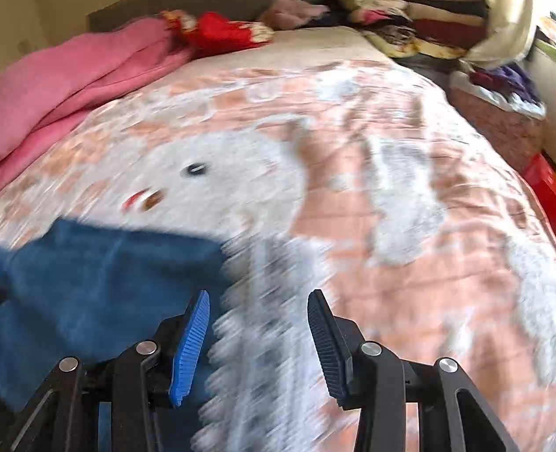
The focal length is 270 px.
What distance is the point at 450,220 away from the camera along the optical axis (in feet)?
0.682

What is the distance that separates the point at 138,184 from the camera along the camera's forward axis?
30.0cm

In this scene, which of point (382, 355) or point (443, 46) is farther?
point (443, 46)

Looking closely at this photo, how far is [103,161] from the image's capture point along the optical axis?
1.179 feet

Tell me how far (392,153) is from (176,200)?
0.237 meters

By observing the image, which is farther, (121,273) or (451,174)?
(451,174)

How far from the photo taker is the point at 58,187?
0.337 metres

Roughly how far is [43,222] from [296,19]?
5.209ft

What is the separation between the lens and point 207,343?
150mm

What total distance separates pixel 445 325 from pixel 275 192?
0.601 feet

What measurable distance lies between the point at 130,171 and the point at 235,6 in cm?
181.3

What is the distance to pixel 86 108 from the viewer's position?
61.8 cm

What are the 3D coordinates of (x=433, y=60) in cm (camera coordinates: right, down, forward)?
(88.2, -90.8, 110.6)

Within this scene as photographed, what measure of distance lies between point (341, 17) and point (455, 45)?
0.719m

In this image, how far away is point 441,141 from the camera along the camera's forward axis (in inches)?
11.07

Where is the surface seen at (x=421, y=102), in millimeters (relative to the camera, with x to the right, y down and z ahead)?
(239, -201, 365)

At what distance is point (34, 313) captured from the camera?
165 millimetres

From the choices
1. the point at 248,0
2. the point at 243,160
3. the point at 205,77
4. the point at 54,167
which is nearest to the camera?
the point at 243,160

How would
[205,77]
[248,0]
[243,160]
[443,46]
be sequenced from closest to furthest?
[243,160] < [205,77] < [443,46] < [248,0]

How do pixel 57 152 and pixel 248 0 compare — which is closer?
pixel 57 152

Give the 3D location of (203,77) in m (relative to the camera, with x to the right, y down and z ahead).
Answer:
(-0.172, -0.358, 0.563)

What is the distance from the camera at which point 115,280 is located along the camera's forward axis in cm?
19.0

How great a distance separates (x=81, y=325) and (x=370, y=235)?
9.75 inches
